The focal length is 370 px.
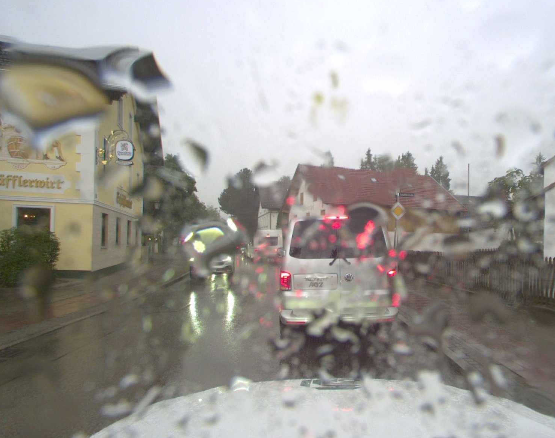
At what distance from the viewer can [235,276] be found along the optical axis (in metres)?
17.0

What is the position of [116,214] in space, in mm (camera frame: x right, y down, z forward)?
(-7265, -164, 18052)

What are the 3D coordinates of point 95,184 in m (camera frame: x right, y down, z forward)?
(-6.50, -1.19, 14.47)

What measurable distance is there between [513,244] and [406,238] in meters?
10.1

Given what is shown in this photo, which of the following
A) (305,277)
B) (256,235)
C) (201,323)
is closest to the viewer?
(305,277)

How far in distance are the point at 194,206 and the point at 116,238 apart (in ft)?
112

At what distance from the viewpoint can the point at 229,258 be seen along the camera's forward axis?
17.2 metres

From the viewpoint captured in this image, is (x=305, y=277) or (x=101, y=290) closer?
(x=305, y=277)

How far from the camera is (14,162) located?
45.5 feet

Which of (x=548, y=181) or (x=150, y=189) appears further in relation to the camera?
(x=150, y=189)

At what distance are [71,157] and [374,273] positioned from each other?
12.7 m

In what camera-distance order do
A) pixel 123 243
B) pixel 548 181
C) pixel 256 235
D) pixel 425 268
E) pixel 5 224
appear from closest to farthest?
pixel 425 268 → pixel 5 224 → pixel 123 243 → pixel 548 181 → pixel 256 235

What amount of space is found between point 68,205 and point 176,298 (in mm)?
6320

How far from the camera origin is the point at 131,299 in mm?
10971

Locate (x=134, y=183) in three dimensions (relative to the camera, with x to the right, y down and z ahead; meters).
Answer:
(-8.15, -2.01, 22.90)

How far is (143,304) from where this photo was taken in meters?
10.1

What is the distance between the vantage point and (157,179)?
30027mm

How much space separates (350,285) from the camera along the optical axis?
5.24 metres

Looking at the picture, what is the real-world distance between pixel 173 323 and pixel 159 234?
4073cm

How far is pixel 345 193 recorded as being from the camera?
110ft

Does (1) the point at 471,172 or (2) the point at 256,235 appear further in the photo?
(2) the point at 256,235

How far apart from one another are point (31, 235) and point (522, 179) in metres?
28.7

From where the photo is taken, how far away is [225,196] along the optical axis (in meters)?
78.5
